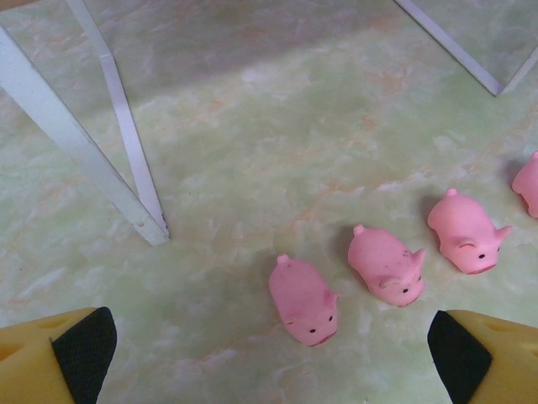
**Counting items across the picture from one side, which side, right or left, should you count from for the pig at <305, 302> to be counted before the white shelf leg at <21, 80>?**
right

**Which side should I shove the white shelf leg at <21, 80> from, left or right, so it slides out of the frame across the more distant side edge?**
left

